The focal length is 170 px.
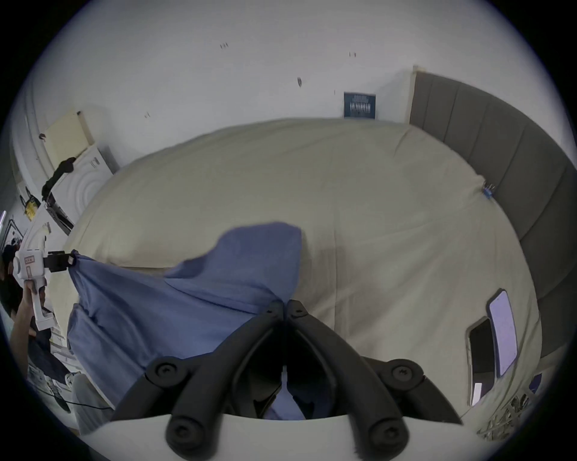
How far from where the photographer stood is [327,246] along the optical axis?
252 millimetres

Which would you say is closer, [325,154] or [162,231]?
[162,231]

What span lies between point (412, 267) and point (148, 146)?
151.5cm

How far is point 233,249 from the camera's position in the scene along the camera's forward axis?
25.6 centimetres

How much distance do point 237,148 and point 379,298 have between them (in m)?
0.572

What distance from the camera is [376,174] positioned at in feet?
1.115

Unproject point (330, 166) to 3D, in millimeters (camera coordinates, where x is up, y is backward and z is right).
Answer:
(152, -377, 99)

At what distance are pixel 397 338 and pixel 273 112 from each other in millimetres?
998

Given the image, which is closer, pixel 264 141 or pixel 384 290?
pixel 384 290

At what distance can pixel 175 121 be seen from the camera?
2.459ft

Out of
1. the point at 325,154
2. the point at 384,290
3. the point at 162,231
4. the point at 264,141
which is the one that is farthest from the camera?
the point at 264,141

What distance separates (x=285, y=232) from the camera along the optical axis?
10.68 inches

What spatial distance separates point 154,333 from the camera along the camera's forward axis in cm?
18.2

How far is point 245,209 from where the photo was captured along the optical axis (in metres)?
0.322

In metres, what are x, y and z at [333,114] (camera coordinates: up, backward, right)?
(0.621, -0.753, 0.236)

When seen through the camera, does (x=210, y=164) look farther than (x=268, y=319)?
Yes

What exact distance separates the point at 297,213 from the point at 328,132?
1.325ft

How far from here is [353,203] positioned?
0.296m

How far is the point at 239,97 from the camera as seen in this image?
0.689m

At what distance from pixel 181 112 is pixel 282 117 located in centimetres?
60.6

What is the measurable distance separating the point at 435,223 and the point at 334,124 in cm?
54.5

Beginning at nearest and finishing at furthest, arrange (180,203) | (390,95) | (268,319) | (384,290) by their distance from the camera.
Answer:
1. (268,319)
2. (384,290)
3. (180,203)
4. (390,95)

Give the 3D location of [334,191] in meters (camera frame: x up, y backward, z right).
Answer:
(0.077, -0.322, 0.091)
